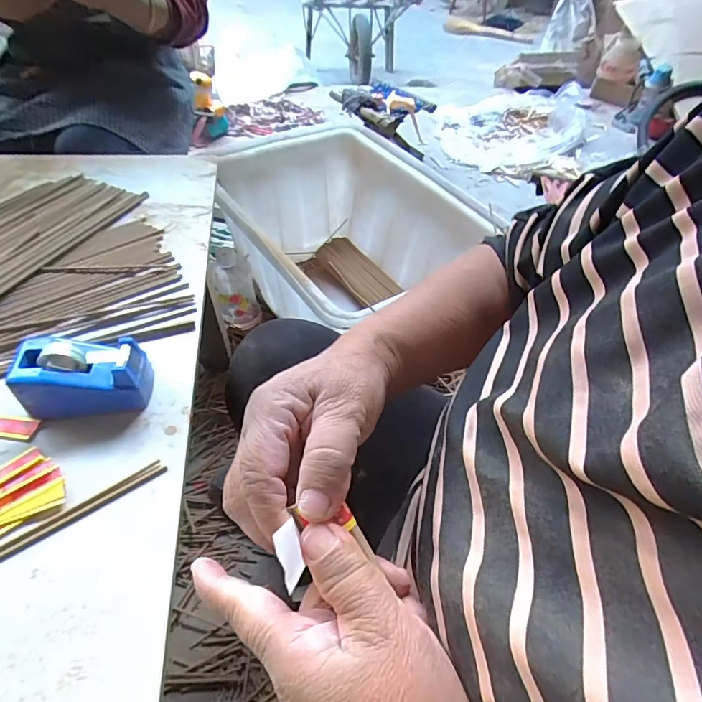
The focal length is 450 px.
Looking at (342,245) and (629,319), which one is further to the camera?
(342,245)

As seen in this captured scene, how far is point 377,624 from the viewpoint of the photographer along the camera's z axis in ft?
0.53

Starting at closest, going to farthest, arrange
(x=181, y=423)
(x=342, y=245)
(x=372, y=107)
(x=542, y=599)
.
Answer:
(x=542, y=599)
(x=181, y=423)
(x=342, y=245)
(x=372, y=107)

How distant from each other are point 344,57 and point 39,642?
2.72 m

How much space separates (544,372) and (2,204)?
2.306ft

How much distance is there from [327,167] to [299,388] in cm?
90.9

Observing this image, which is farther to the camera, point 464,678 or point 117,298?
point 117,298

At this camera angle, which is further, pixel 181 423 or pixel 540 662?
pixel 181 423

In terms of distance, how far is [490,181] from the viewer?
150.9 centimetres

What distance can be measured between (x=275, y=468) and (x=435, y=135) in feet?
5.42

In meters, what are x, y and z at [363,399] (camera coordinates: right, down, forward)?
(0.006, 0.024, 0.221)

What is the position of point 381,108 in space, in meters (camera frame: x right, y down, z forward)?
(0.094, -0.747, 1.390)

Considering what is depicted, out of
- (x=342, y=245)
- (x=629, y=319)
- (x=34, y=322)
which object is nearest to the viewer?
(x=629, y=319)

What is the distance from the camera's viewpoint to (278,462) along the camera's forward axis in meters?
0.20

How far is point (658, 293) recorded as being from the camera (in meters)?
0.17

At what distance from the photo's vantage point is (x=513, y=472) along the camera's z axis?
191 mm

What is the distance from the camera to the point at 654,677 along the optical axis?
117 millimetres

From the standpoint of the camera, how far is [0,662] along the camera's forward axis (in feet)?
0.93

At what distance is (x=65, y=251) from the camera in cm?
53.2

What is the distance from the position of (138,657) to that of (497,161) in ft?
5.53

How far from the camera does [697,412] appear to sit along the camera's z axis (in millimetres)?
133

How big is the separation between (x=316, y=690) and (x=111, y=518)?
0.26m

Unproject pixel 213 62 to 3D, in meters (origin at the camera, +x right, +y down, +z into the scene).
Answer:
(-0.575, -1.206, 1.892)
